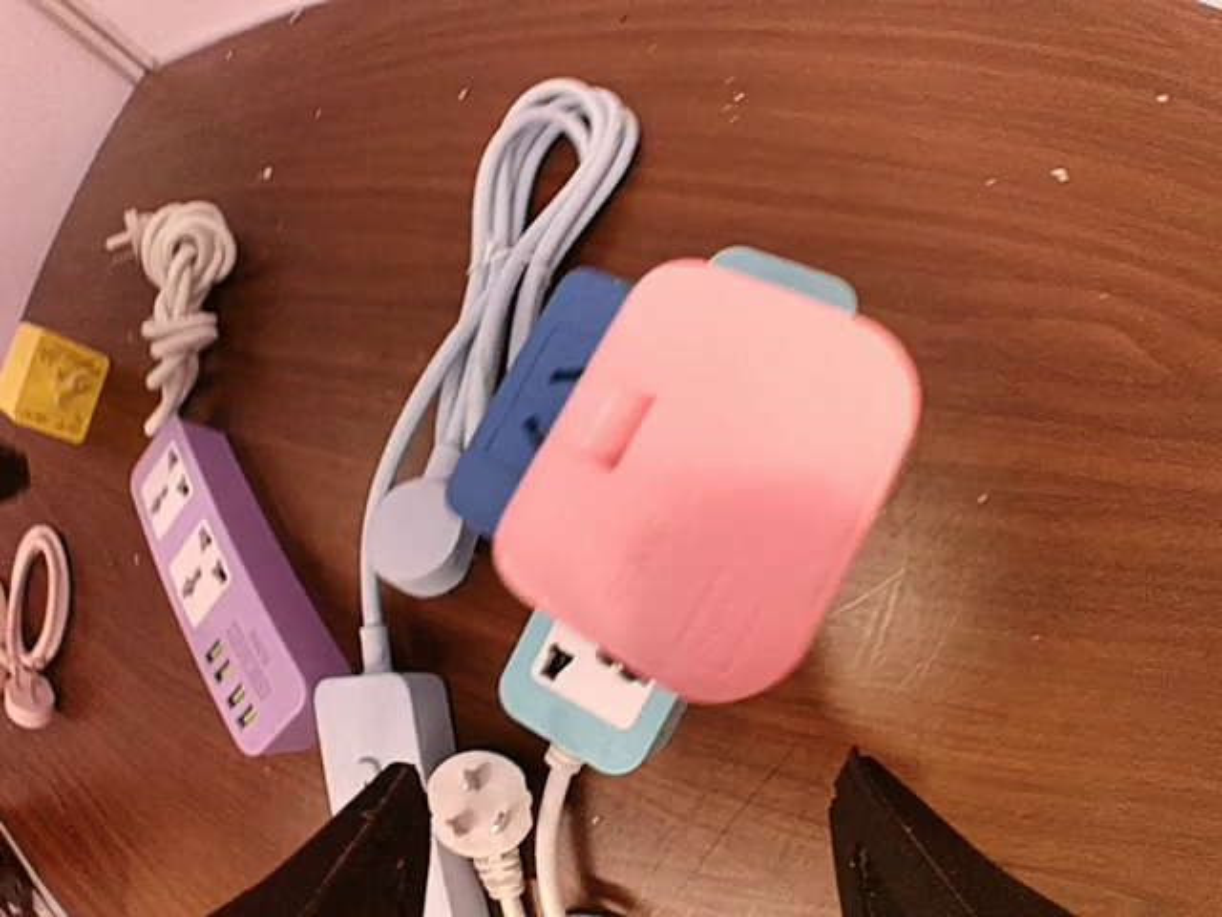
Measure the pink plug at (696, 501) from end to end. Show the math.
Actual size ~ 6.4 cm
Endpoints: (617, 658), (802, 296)
Size in the image = sqrt((802 - 617)**2 + (658 - 296)**2) = 407 px
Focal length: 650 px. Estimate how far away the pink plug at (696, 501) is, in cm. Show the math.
Distance from the camera = focal length * actual size / size in the image = 650 * 6.4 / 407 = 10.2 cm
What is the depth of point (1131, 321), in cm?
17.8
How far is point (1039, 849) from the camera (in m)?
0.149
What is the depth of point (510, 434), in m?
0.129
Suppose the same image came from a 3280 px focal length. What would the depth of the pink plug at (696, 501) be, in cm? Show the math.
Distance from the camera = focal length * actual size / size in the image = 3280 * 6.4 / 407 = 51.6 cm
